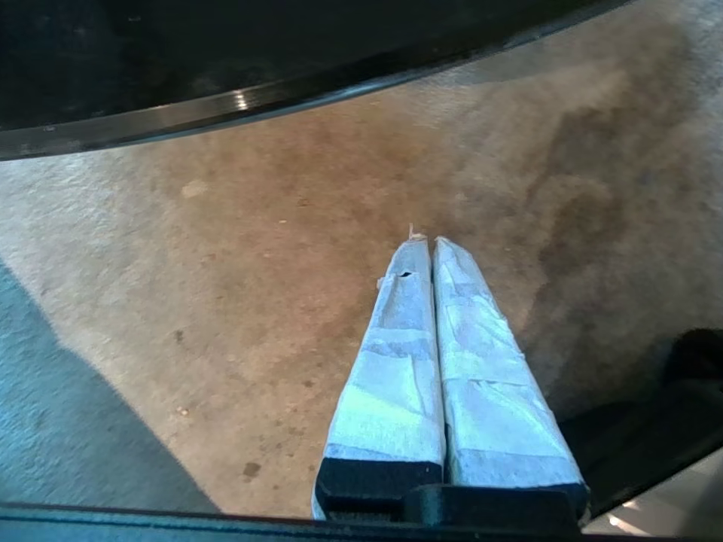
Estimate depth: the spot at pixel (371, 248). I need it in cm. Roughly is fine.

55 centimeters or so.

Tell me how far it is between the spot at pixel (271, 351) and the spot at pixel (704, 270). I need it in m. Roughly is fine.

Roughly 0.50 meters.

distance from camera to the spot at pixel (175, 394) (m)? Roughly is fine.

Approximately 0.60 meters.

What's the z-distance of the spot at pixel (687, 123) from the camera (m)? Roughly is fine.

0.50 meters or so.

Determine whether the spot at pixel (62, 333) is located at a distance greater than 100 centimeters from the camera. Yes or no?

no

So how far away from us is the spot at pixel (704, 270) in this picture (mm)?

Close to 525 millimeters.

